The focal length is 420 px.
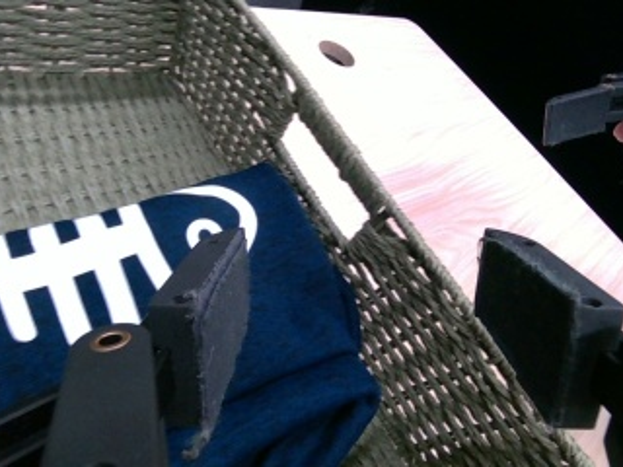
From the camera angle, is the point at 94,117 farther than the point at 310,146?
No

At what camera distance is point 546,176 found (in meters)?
0.58

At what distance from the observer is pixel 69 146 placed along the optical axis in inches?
11.26

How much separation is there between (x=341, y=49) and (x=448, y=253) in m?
0.31

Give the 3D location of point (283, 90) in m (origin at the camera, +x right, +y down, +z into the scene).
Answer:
(-0.016, -0.084, 0.247)

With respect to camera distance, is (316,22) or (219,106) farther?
(316,22)

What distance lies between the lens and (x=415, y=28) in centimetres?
68.2

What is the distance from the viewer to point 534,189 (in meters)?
0.54

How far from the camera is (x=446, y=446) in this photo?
22.1cm

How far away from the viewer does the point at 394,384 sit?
0.787ft

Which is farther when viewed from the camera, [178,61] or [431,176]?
[431,176]

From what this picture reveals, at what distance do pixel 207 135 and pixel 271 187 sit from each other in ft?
0.39

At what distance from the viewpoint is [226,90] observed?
29.8cm

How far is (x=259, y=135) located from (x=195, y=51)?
9.7 centimetres

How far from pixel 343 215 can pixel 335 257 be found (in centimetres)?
12.0

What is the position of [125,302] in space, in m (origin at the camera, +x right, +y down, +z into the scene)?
(-0.085, 0.032, 0.195)

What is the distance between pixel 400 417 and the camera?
24.4 cm

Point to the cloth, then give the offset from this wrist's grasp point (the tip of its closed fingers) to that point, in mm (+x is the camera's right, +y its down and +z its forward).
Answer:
(98, 292), offset (-110, 20, 80)
